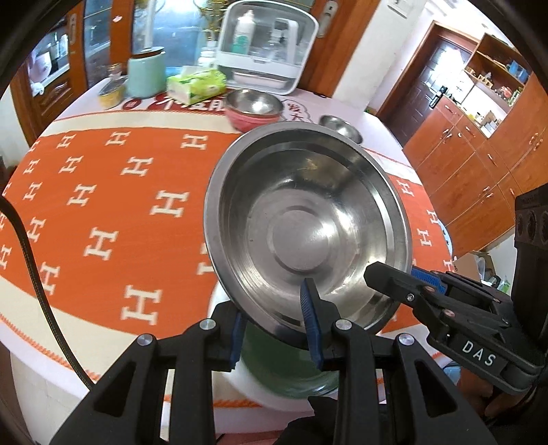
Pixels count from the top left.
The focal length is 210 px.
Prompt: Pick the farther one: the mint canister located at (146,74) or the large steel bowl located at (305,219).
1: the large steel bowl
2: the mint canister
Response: 2

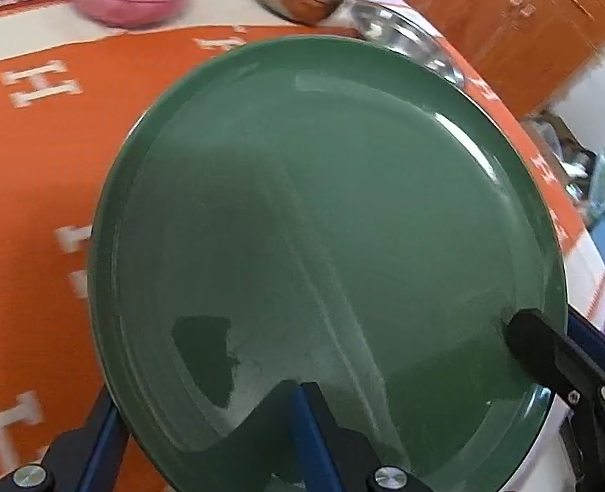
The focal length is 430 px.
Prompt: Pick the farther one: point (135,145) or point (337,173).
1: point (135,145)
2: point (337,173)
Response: 2

